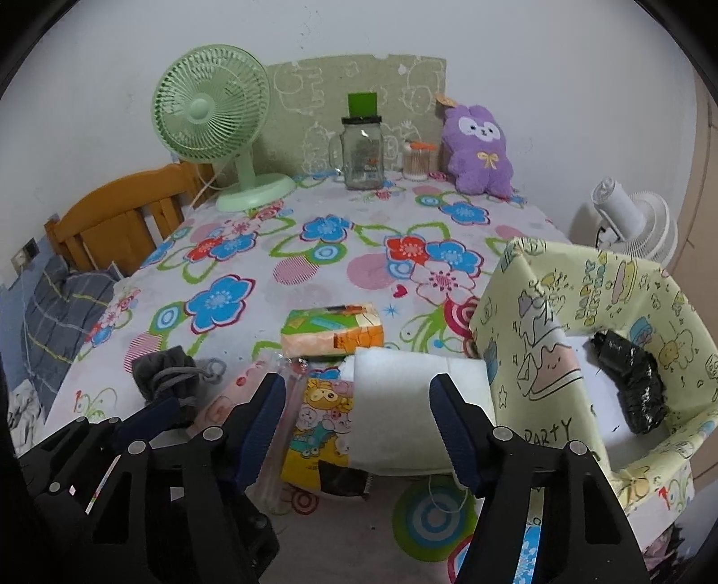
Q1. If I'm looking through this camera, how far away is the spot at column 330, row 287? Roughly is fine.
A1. It's roughly 28 centimeters from the lens.

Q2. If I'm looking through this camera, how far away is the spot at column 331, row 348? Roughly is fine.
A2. It's roughly 18 centimeters from the lens.

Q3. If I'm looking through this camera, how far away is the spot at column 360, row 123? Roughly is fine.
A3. It's roughly 39 centimeters from the lens.

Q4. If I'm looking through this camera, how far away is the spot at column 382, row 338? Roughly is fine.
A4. It's roughly 19 centimeters from the lens.

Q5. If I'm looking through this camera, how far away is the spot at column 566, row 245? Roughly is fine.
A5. It's roughly 14 centimeters from the lens.

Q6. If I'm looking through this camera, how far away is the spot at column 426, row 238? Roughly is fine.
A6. It's roughly 34 centimeters from the lens.

